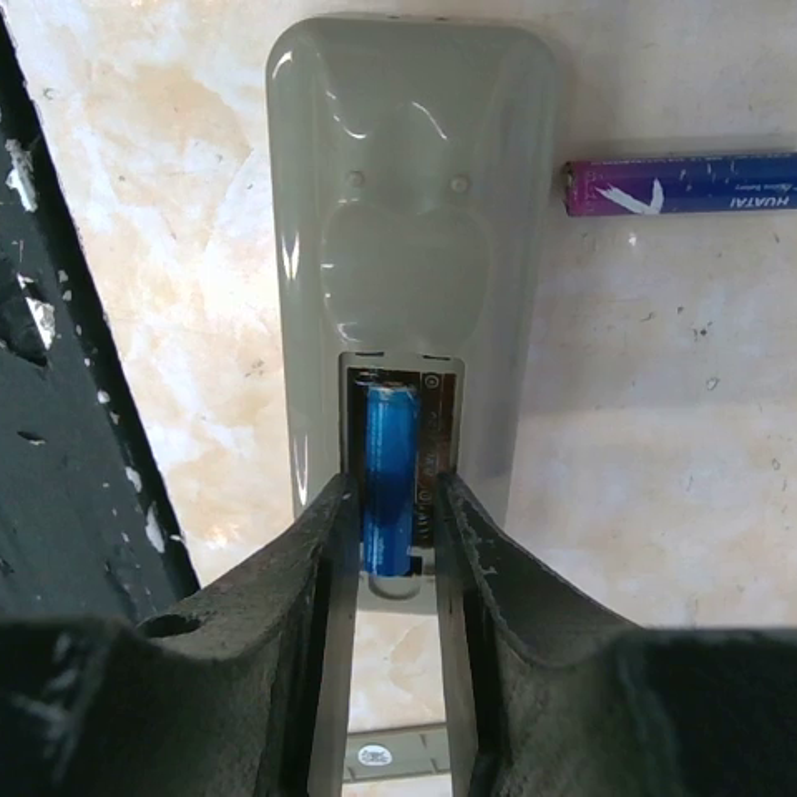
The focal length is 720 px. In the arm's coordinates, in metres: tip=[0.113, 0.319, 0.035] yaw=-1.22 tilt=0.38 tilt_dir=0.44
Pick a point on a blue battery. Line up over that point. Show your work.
Blue battery: pixel (389, 439)
Going straight down, the gripper lands at: (398, 502)
Offset right in the image ~ -0.002 m
Offset up in the image ~ 0.016 m
Image right, in the arm's axes = (cos(yaw), sin(yaw)) = (cos(-1.22), sin(-1.22)) = (0.344, -0.939)
Image up, in the arm's axes = (-sin(yaw), cos(yaw)) = (0.939, 0.344)
Move = offset right * image right + offset up * image up = -0.002 * (0.344, -0.939) + 0.016 * (0.939, 0.344) = (0.014, 0.007) m
Goal = tip + move = (0.113, 0.319) + (0.014, 0.007) = (0.127, 0.326) m
Length of the move = sqrt(0.014**2 + 0.007**2) = 0.016 m
Lined up to begin with (within 0.02 m)? 0.016 < 0.02, so yes
